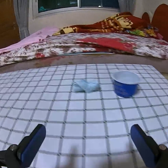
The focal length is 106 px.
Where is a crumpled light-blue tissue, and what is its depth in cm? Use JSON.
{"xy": [85, 85], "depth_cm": 30.1}
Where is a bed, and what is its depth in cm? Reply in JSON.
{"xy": [90, 48], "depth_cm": 51.5}
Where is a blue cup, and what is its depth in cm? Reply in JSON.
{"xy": [126, 84], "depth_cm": 25.8}
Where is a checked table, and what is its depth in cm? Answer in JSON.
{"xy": [3, 115], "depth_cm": 24.1}
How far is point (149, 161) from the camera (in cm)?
6.1
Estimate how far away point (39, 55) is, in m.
0.51
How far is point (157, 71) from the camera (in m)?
0.42
